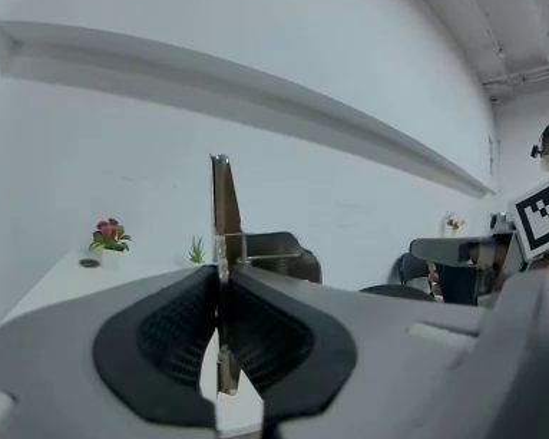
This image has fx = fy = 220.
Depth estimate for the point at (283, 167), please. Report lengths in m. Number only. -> 0.928
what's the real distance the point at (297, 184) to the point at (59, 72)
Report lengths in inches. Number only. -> 42.3
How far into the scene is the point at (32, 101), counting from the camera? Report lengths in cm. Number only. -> 36.4
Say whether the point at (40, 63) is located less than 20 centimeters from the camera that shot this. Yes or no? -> No
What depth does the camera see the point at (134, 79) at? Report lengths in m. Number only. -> 0.543
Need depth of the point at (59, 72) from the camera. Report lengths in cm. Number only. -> 38.9
